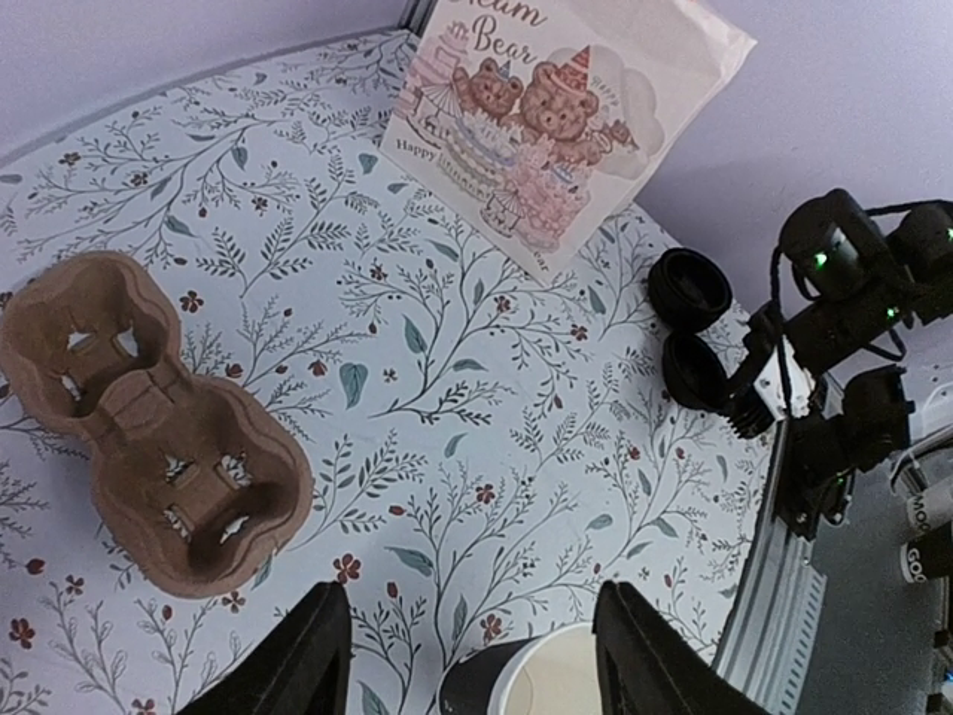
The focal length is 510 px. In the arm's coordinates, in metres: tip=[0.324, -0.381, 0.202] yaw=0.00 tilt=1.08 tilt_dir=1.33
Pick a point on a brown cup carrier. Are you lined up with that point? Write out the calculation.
Brown cup carrier: pixel (200, 480)
Where the gripper would land, going straight down: (327, 623)
Gap right in the picture ≈ -0.082 m
Gap up in the picture ≈ 0.069 m
Picture right, in the arm's axes = (cos(yaw), sin(yaw)) = (cos(0.00), sin(0.00)) = (1.000, 0.000)
Picture up, in the arm's axes = (-sin(yaw), cos(yaw)) = (0.000, 1.000)
Move = gap right × picture right + gap up × picture up = -0.082 × (1.000, 0.000) + 0.069 × (0.000, 1.000) = (-0.082, 0.069) m
New position = tip + move = (0.324, -0.381) + (-0.082, 0.069) = (0.242, -0.312) m
Length of the move = √((-0.082)² + 0.069²) = 0.107 m
Lined up (within 0.02 m)? 0.107 ≥ 0.02, so no
